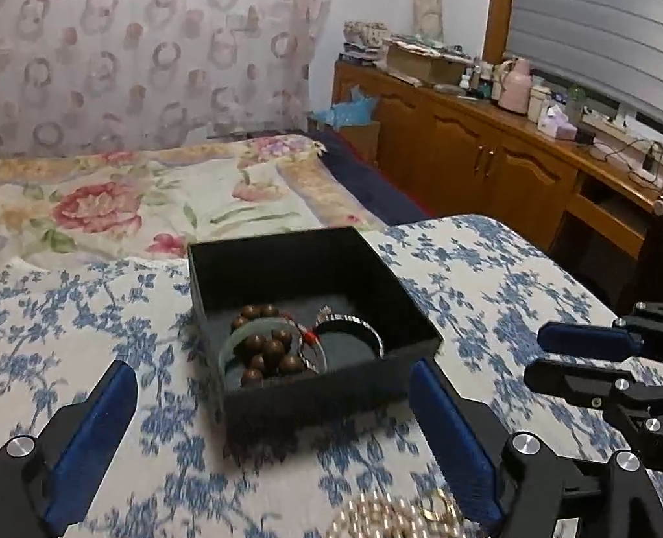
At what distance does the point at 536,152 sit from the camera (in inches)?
49.12

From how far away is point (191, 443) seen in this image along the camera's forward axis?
204 mm

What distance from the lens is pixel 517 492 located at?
0.205 ft

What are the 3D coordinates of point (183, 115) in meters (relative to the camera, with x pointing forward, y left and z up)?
(1.861, 0.748, 0.800)

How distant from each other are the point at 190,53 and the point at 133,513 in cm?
202.8

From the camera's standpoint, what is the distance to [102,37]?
55.53 inches

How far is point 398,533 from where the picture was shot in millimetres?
178

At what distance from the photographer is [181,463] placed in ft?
0.630

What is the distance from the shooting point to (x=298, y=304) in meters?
0.313

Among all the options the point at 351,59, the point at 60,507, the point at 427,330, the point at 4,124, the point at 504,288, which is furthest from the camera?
the point at 351,59

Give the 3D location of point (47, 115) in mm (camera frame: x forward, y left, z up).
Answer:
(1457, 1341, 749)

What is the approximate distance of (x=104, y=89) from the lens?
1555mm

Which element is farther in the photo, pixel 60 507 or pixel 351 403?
pixel 351 403

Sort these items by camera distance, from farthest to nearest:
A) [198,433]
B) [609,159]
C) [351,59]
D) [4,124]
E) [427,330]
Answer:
[351,59] > [4,124] > [609,159] > [427,330] > [198,433]

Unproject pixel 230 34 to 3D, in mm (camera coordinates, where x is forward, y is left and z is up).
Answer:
(1724, 476, 1194)

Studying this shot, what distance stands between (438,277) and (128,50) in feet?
6.141

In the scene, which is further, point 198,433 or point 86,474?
point 198,433

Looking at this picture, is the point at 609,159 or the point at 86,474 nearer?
the point at 86,474

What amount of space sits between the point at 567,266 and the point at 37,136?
2.478m

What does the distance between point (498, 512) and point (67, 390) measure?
9.92 inches

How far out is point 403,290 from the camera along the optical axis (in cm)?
25.9

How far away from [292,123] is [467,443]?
221.7 centimetres

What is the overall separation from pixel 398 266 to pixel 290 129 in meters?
1.919
